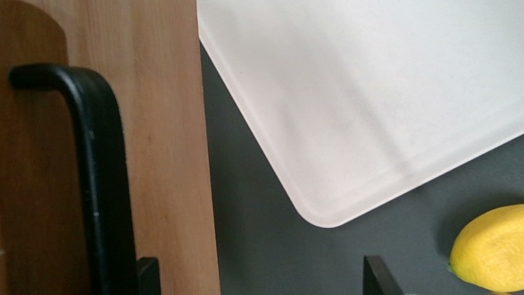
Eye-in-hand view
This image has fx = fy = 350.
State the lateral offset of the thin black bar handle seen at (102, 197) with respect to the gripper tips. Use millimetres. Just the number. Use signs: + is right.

-40

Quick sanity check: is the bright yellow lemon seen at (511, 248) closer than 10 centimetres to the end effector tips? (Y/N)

N

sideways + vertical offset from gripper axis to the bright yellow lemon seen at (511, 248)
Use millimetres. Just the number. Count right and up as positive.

180, -37

